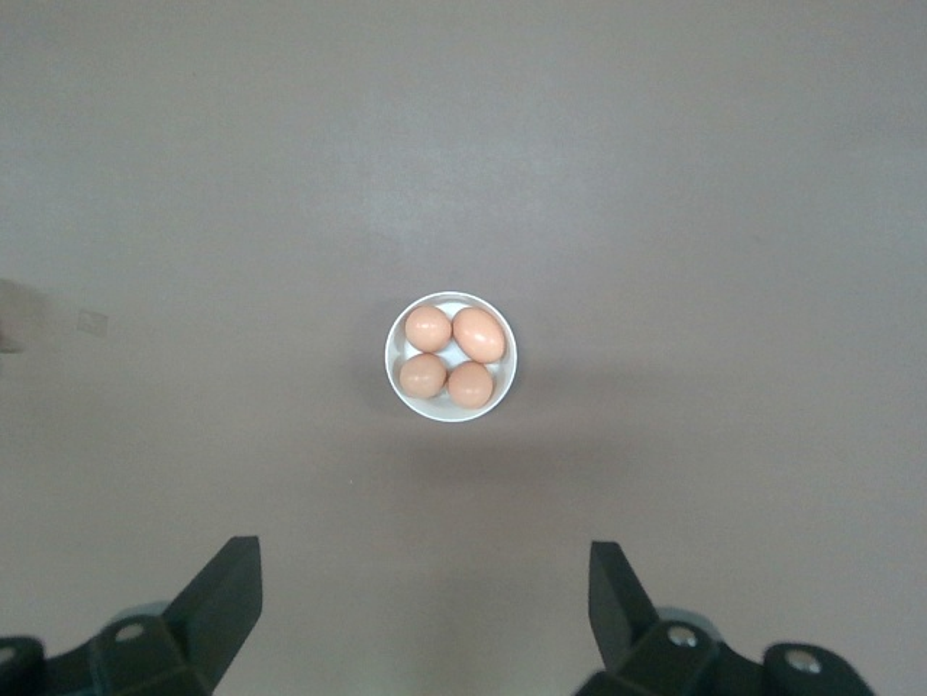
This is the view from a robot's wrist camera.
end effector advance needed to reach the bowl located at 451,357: 0.378 m
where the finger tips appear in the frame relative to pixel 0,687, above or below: above
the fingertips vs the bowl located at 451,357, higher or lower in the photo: lower
